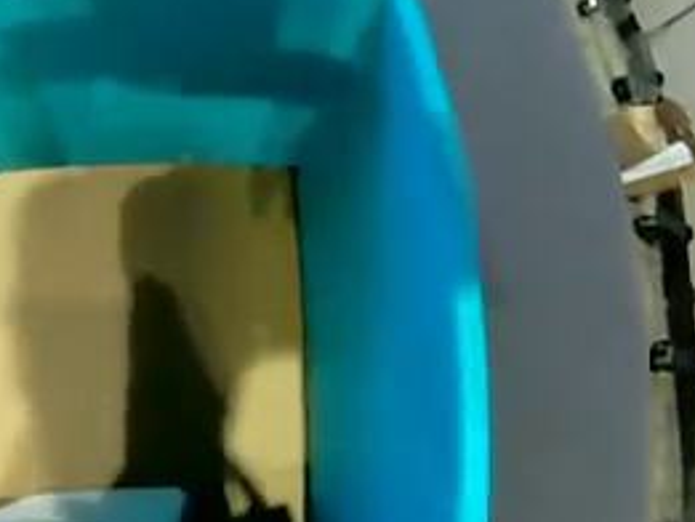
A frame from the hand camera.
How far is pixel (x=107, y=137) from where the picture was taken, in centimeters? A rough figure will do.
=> Looks like 23 centimeters.
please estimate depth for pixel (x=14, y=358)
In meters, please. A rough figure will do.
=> About 0.22 meters from the camera.
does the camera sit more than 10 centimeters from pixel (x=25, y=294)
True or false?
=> true
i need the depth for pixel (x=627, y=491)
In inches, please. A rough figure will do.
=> It's roughly 12 inches from the lens.
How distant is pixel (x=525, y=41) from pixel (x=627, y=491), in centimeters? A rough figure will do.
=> approx 30 centimeters
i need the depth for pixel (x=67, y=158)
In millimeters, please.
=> 236 millimeters, roughly.
